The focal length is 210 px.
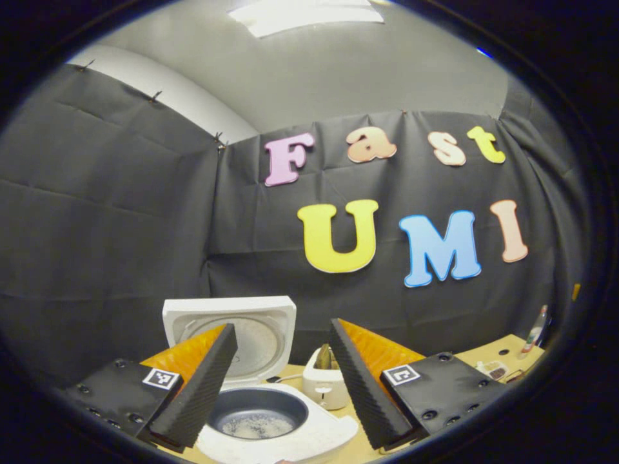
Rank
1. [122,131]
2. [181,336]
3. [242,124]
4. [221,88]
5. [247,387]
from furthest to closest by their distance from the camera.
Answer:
[242,124]
[221,88]
[122,131]
[247,387]
[181,336]

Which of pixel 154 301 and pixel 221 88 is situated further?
pixel 221 88

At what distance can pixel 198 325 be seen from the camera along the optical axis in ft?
0.937

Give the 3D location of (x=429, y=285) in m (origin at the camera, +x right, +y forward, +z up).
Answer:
(0.459, 0.655, -0.223)

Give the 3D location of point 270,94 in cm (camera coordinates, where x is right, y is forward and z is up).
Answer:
(-40.7, 200.0, 196.3)

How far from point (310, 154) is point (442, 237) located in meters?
0.744

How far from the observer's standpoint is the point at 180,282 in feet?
2.561

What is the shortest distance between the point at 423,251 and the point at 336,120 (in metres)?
0.863

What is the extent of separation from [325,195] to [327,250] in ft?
0.881

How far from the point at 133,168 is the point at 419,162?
1235 millimetres

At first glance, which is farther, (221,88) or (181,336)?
(221,88)

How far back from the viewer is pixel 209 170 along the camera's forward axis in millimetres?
1080

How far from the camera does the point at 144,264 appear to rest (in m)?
0.621

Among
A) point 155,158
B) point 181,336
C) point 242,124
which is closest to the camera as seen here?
point 181,336

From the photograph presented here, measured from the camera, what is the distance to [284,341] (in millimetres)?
357

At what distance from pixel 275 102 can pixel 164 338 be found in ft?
9.515

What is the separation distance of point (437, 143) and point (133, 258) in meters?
1.448

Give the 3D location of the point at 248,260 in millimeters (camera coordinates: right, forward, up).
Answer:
(-273, 891, -145)

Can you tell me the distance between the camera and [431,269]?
670 millimetres

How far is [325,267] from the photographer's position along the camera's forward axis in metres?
0.786

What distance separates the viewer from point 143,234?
637 mm

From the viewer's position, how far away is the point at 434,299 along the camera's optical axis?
24.99 inches
